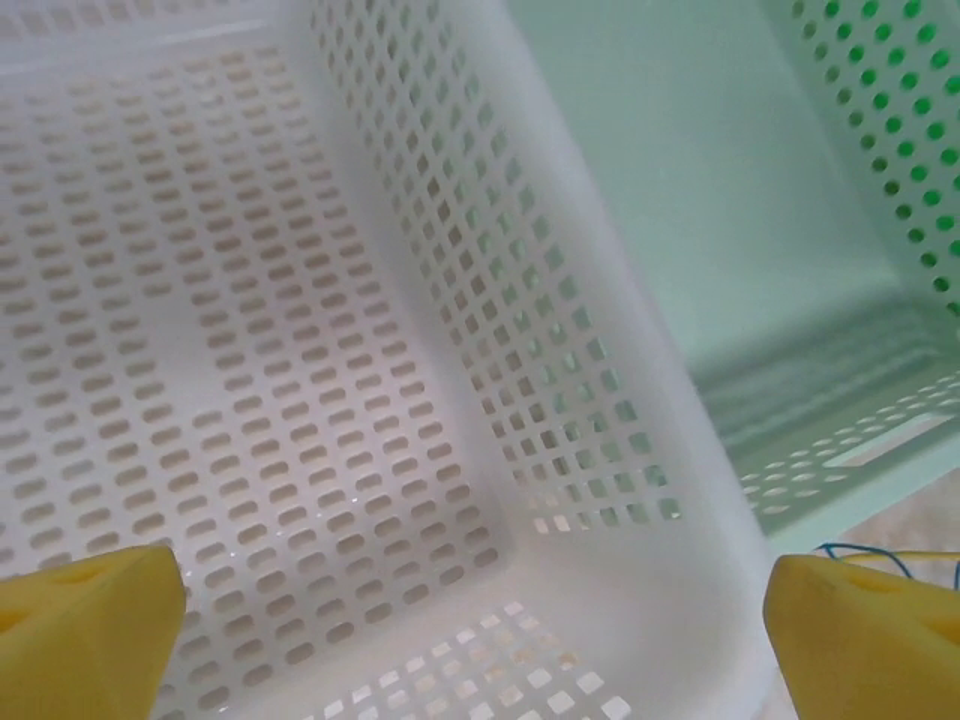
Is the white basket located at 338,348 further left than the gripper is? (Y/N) Y
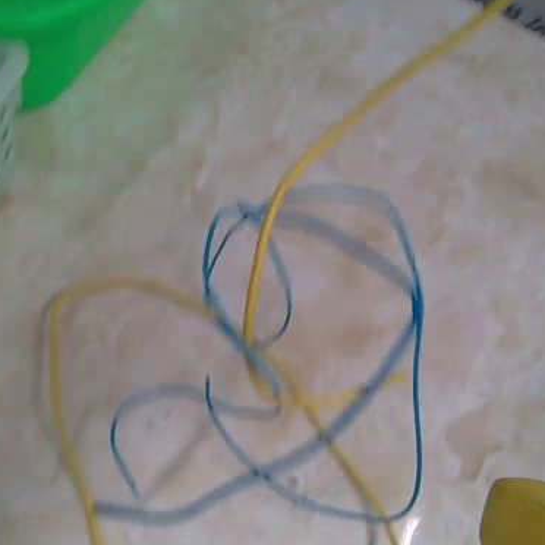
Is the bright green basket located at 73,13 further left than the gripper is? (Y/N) Y
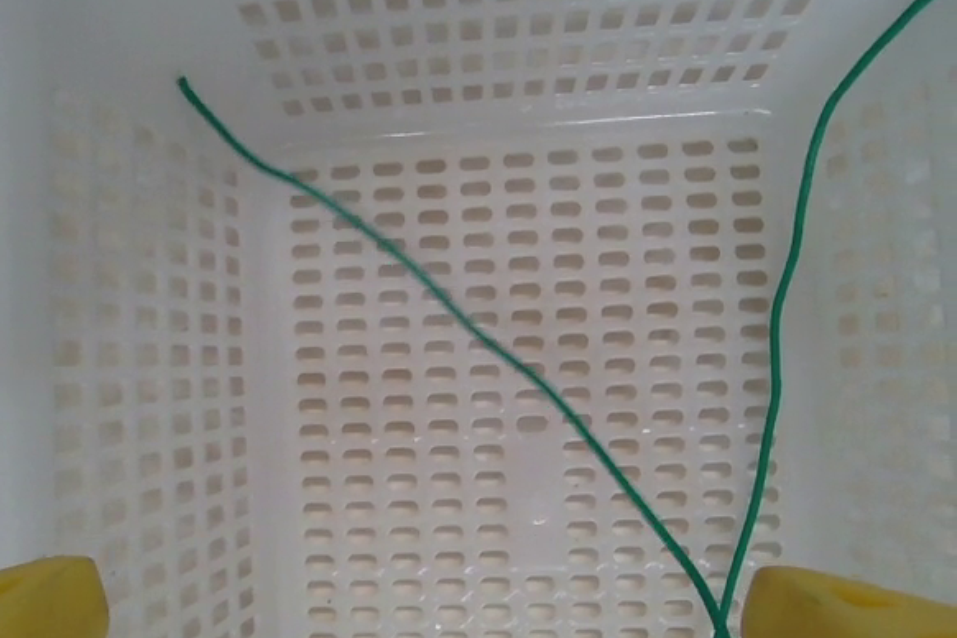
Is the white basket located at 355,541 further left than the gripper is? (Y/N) Y
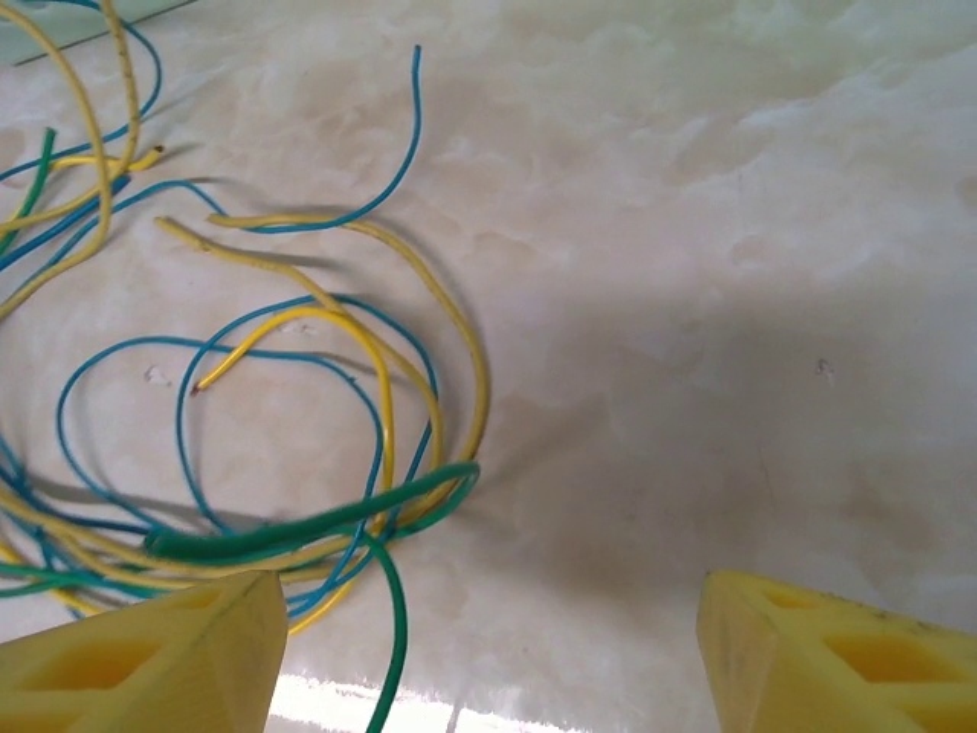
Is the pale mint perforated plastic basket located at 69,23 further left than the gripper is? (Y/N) Y
